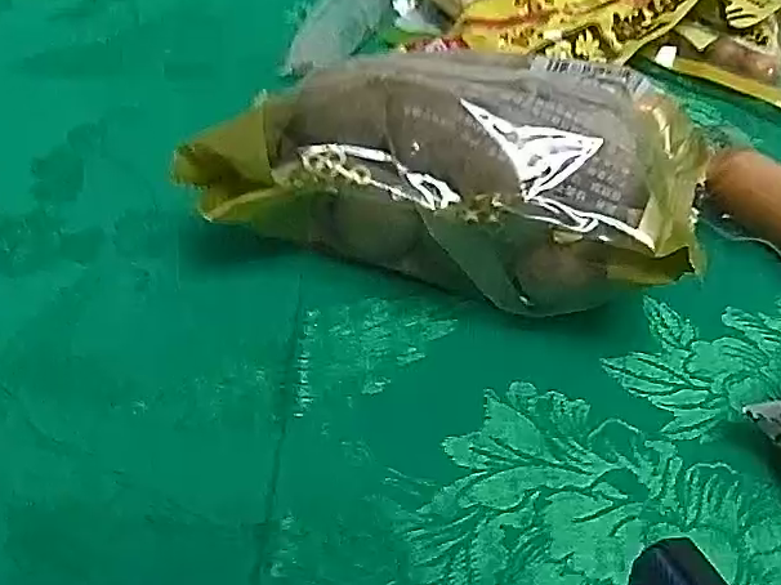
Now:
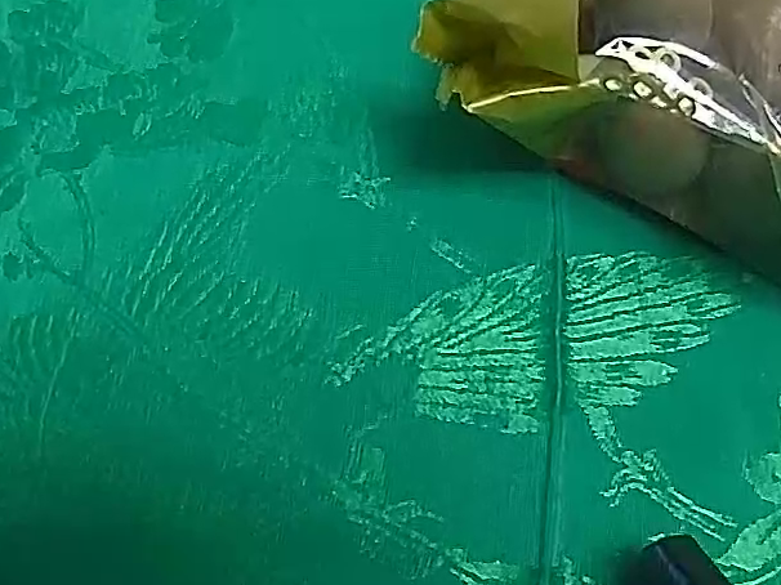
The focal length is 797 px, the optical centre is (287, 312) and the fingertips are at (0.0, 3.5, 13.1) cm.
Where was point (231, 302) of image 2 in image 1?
[74, 371]
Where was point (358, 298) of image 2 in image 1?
[158, 359]
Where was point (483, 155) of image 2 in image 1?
[255, 247]
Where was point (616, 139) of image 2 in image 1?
[341, 221]
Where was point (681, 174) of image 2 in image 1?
[399, 237]
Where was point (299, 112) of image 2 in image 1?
[126, 234]
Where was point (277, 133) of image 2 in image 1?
[110, 252]
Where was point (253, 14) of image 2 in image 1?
[101, 163]
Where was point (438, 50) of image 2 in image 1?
[191, 179]
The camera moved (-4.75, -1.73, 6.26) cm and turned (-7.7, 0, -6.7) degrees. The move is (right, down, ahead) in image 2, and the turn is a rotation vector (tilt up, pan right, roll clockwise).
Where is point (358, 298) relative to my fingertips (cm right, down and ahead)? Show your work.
In image 1: (158, 359)
Lens distortion: small
Corrected for the turn = (158, 359) rotated by (7.7, 0, 6.7) degrees = (159, 237)
Parallax in x = 159 − 358 = -199 px
Pixels from centre = 159 − 287 = -128 px
Depth = (focal length × move right − pixels from centre × move ahead) / parallax = (797 × (-4.75) − (-128) × 6.26) / (-199) = (-3785.75 − (-801.28)) / (-199) = -2984.47 / (-199) = 15.0 cm
Right of the camera = (x − centre x) × depth / focal length = (358 − 287) × 15.0 / 797 = 1.3 cm
Down from the camera = (y − centre y) × depth / focal length = (298 − 312) × 15.0 / 797 = -0.3 cm
From the fingertips = (right, down, depth) − fingertips = (1.3, -0.3, 15.0) − (0.0, 3.5, 13.1) = (1.3, -3.8, 1.9) cm
If I closed now, would that point be between the fingertips? no
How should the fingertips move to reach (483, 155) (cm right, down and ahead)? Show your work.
In image 1: (255, 247)
Lens distortion: small
Corrected for the turn = (255, 247) rotated by (7.7, 0, 6.7) degrees = (269, 134)
Parallax in x = 269 − 483 = -214 px
Pixels from centre = 269 − 287 = -18 px
Depth = (focal length × move right − pixels from centre × move ahead) / parallax = (797 × (-4.75) − (-18) × 6.26) / (-214) = (-3785.75 − (-112.68)) / (-214) = -3673.07 / (-214) = 17.2 cm
Right of the camera ≈ 4.4 cm
Down from the camera ≈ -3.5 cm
From the fingertips = (right, down, depth) − fingertips = (4.4, -3.5, 17.2) − (0.0, 3.5, 13.1) = (4.4, -7.0, 4.1) cm
If I closed now, would that point be between the fingertips? no
